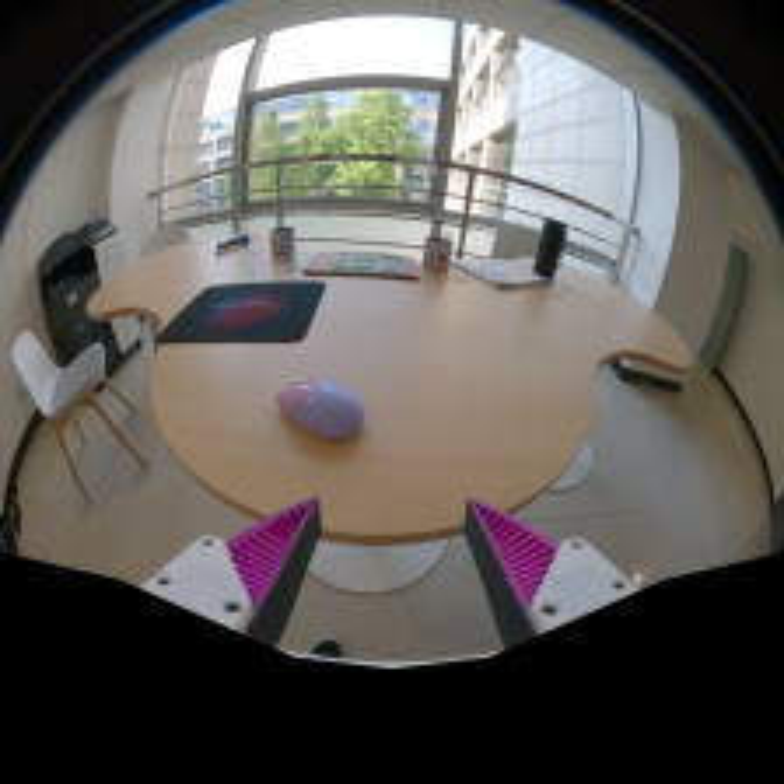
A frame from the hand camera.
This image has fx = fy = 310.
required jaw opening for the small pale lavender mouse (cm) ... 5.5
